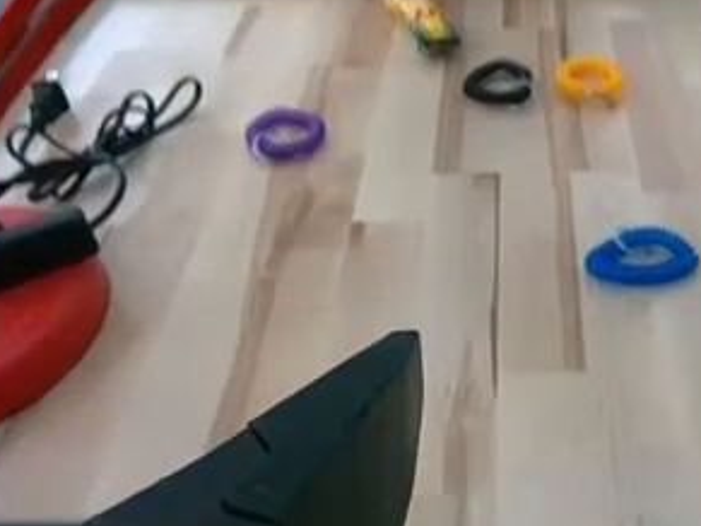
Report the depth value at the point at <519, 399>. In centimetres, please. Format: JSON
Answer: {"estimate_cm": 36.4}
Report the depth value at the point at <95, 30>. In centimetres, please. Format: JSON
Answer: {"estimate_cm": 68.9}
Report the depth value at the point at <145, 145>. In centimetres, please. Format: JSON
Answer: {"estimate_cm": 55.9}
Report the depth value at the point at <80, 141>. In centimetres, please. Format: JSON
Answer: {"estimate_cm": 57.1}
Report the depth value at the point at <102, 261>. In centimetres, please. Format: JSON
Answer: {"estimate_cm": 46.3}
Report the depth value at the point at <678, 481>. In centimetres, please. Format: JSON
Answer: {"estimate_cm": 32.0}
